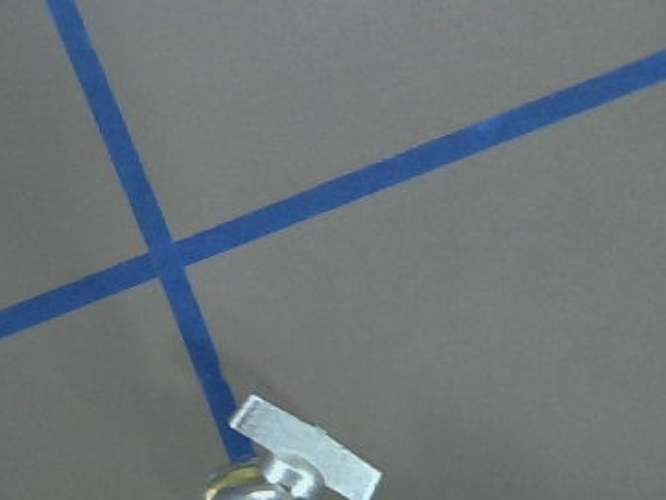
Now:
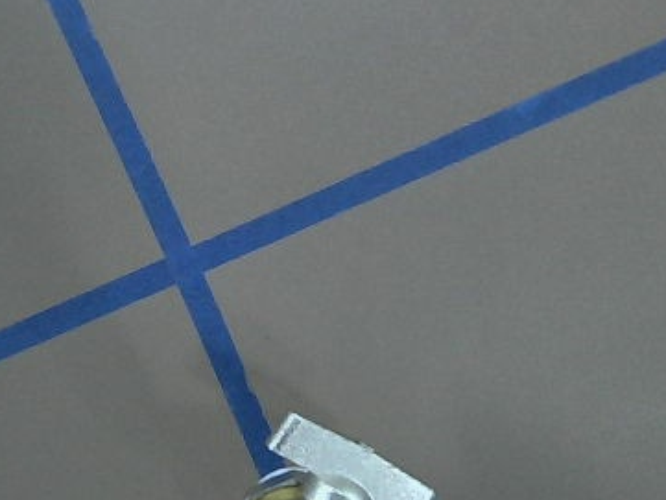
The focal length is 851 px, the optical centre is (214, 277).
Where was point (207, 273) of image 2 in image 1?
[187, 268]
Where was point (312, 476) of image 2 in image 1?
[270, 454]
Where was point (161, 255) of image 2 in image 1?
[145, 249]
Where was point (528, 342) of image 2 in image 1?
[484, 344]
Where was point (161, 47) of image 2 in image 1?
[153, 57]
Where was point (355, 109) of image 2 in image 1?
[329, 121]
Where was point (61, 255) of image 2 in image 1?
[53, 246]
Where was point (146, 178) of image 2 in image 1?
[134, 177]
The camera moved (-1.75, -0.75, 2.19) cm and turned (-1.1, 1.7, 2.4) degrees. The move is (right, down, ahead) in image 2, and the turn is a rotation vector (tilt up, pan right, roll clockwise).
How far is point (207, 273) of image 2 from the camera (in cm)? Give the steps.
In image 1: (187, 268)
Lens distortion: small
Corrected for the turn = (187, 268) rotated by (1.1, -1.7, -2.4) degrees = (161, 253)
Disparity in x = 161 − 207 = -46 px
Pixels from centre = 161 − 214 = -53 px
Depth = (focal length × move right − pixels from centre × move ahead) / disparity = (851 × (-1.75) − (-53) × 2.19) / (-46) = (-1489.25 − (-116.07)) / (-46) = -1373.18 / (-46) = 29.9 cm
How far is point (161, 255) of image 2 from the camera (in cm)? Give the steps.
In image 1: (145, 249)
Lens distortion: small
Corrected for the turn = (145, 249) rotated by (1.1, -1.7, -2.4) degrees = (118, 236)
Disparity in x = 118 − 161 = -43 px
Pixels from centre = 118 − 214 = -96 px
Depth = (focal length × move right − pixels from centre × move ahead) / disparity = (851 × (-1.75) − (-96) × 2.19) / (-43) = (-1489.25 − (-210.24)) / (-43) = -1279.01 / (-43) = 29.7 cm
